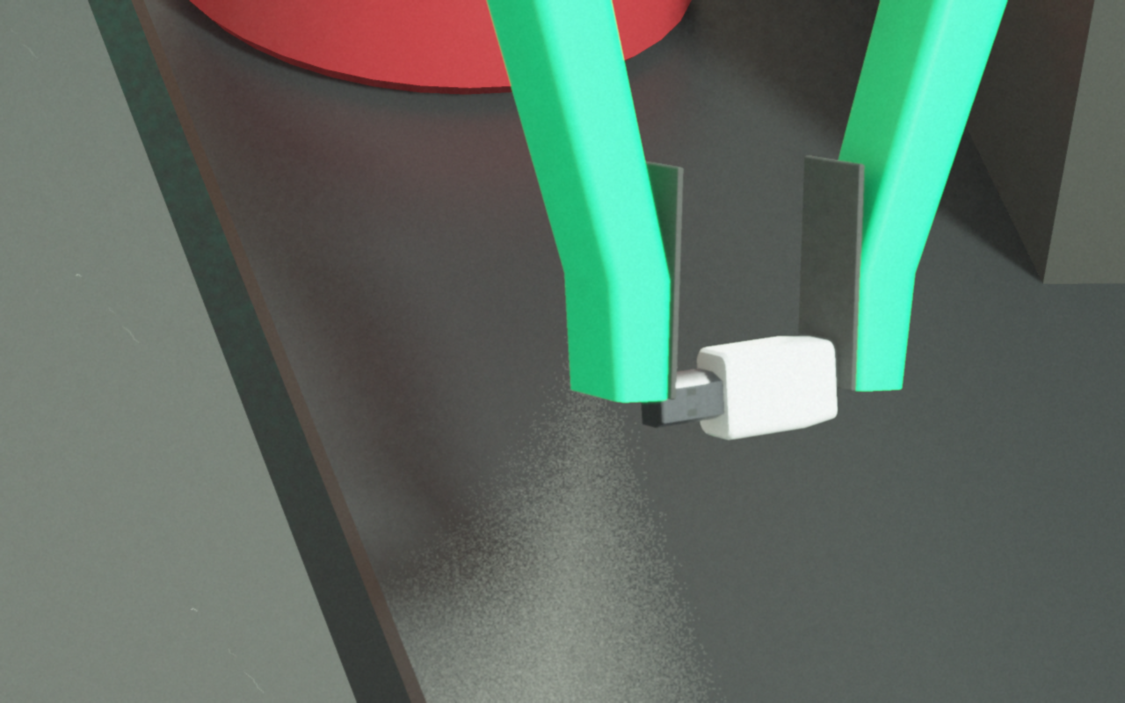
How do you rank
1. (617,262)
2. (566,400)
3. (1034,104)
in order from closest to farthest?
(617,262) → (566,400) → (1034,104)

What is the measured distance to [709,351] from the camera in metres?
0.765

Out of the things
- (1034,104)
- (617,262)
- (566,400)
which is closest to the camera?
(617,262)

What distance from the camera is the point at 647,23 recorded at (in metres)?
1.028

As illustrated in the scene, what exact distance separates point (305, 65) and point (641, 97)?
0.246 ft

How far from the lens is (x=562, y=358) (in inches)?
36.46

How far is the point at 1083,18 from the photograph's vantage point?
3.087ft

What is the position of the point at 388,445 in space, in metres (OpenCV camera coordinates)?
(-0.034, 0.018, 0.893)

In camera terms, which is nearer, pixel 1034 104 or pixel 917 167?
pixel 917 167

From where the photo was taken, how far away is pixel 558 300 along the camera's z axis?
945mm

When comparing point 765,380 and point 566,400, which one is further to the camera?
point 566,400

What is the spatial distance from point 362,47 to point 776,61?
100mm

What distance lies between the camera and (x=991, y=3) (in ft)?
2.530

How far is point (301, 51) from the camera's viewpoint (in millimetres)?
1010

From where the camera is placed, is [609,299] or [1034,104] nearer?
[609,299]

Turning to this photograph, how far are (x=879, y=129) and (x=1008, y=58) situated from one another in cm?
22.6

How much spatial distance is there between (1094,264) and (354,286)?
158mm

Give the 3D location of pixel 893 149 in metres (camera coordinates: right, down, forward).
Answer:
(0.055, -0.034, 0.768)

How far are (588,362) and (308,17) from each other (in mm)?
269

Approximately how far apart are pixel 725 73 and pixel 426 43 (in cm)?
7.4

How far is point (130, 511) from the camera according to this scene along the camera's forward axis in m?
2.065

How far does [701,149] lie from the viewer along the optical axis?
1.004 metres

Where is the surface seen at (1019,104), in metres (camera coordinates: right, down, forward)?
(0.098, -0.053, 0.985)
